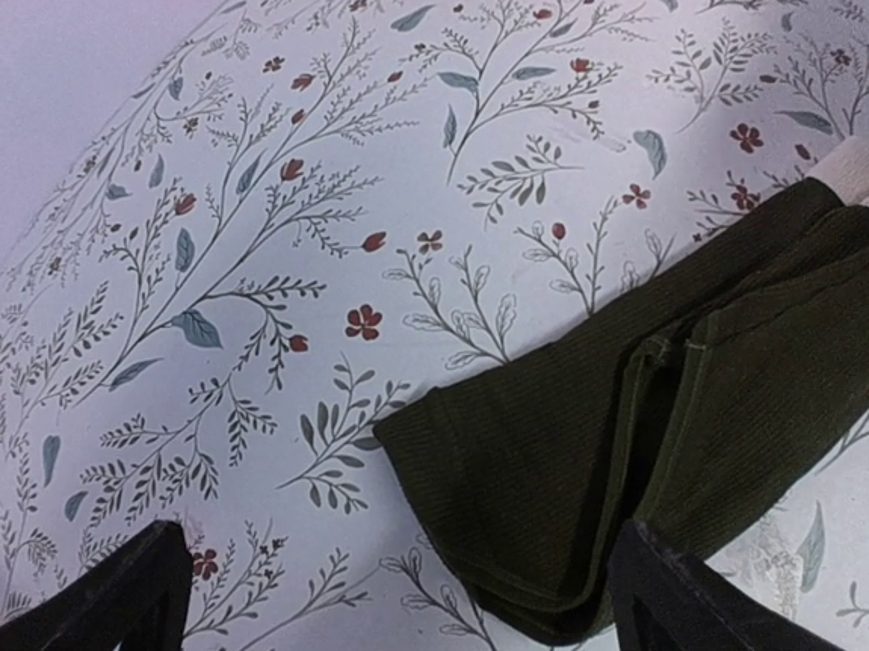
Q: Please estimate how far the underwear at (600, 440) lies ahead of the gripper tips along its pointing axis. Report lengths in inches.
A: Roughly 2.5 inches.
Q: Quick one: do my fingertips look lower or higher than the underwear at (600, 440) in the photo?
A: Lower.
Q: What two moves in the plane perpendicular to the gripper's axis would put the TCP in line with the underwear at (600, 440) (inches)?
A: Right by 2.7 inches, then down by 1.1 inches.
